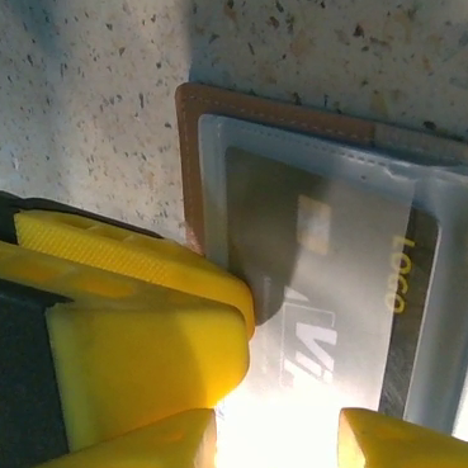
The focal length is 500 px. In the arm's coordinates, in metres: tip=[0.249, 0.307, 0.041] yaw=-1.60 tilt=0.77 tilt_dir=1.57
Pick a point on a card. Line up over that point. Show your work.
Card: at (331, 282)
Going straight down, the gripper lands at: (361, 362)
Error right in the picture: about -0.009 m
Error up in the picture: about 0.017 m
Picture right, in the arm's axes = (cos(yaw), sin(yaw)) = (cos(-1.60), sin(-1.60)) = (-0.029, -1.000)
Picture up, in the arm's axes = (-sin(yaw), cos(yaw)) = (1.000, -0.029)
Move = error right * picture right + error up * picture up = -0.009 * (-0.029, -1.000) + 0.017 * (1.000, -0.029) = (0.017, 0.009) m
Target = tip + move = (0.249, 0.307) + (0.017, 0.009) = (0.266, 0.316) m
Length of the move = sqrt(0.017^2 + 0.009^2) = 0.019 m
Already lined up (within 0.02 m)? 0.019 < 0.02, so yes
